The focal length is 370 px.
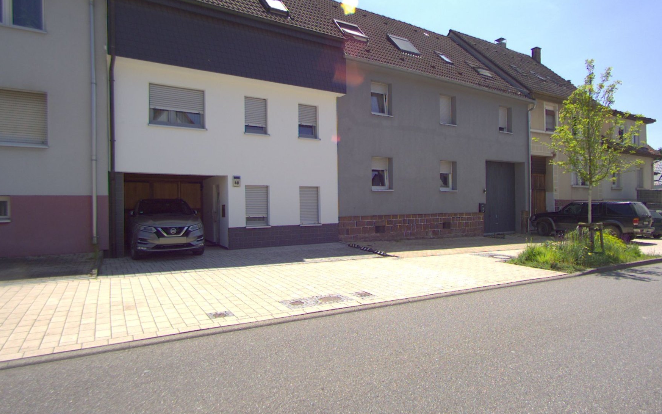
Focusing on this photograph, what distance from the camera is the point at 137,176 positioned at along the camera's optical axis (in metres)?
13.6

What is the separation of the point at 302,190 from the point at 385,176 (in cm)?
393

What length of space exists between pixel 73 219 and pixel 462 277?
30.9ft

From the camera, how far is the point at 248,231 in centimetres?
1186

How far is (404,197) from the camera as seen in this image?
15402 millimetres

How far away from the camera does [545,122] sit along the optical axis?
21353mm

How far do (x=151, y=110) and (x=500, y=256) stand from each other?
35.5 ft

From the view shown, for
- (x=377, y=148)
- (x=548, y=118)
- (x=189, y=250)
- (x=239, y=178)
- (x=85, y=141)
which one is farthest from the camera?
(x=548, y=118)

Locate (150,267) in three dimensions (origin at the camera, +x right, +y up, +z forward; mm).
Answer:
(-3944, -1276, 8062)

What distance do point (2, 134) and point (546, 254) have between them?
45.1 feet

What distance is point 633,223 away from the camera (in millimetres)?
16344

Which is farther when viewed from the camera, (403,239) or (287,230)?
(403,239)

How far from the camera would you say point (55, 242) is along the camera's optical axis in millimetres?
9154

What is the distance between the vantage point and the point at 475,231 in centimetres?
1788

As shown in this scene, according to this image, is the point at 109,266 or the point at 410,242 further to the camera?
the point at 410,242

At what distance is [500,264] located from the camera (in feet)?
30.6

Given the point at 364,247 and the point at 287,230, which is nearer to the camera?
the point at 364,247

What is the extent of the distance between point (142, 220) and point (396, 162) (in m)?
9.39

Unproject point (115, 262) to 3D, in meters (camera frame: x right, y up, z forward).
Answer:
(-5.12, -1.26, 8.77)

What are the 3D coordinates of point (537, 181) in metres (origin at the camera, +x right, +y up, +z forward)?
(11.82, 1.40, 21.62)

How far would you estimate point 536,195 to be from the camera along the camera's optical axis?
21.6m

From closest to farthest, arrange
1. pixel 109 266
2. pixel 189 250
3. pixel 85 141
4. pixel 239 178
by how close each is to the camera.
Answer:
1. pixel 109 266
2. pixel 85 141
3. pixel 189 250
4. pixel 239 178

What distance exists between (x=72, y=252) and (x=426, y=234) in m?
12.7
